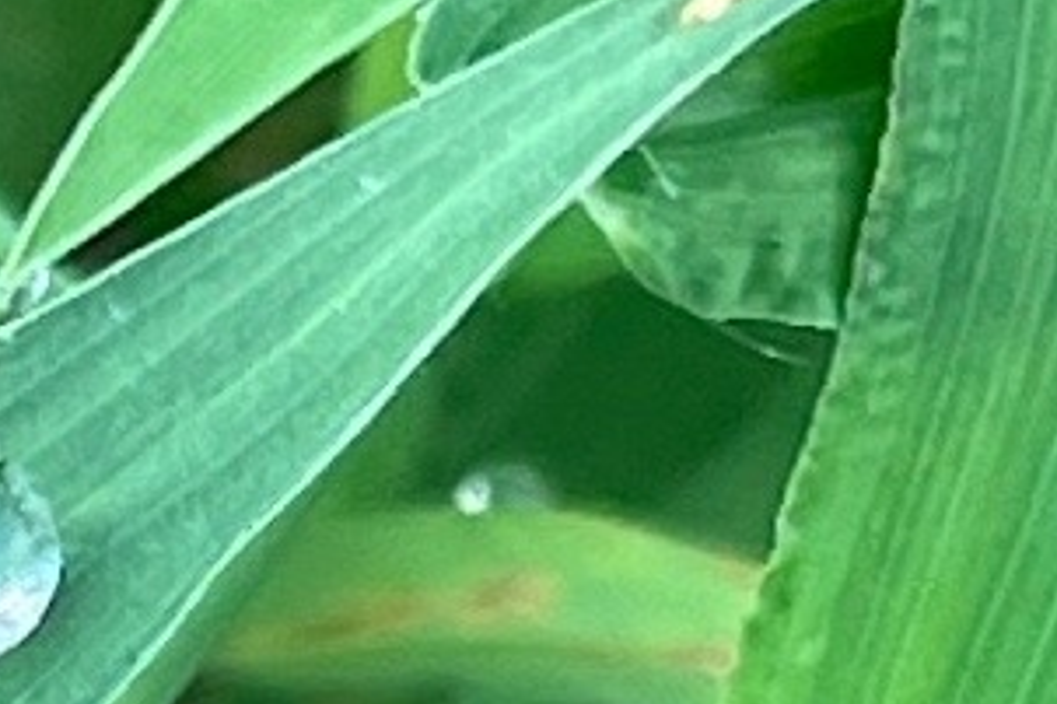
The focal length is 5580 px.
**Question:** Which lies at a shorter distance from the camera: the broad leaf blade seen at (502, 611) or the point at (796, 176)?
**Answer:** the point at (796, 176)

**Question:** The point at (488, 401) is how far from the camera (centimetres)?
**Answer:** 14.7cm

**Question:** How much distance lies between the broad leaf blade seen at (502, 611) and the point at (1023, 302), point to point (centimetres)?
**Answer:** 2.6cm

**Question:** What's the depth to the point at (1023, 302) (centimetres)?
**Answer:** 9.9cm

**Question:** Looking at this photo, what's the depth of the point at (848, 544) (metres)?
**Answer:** 0.101m

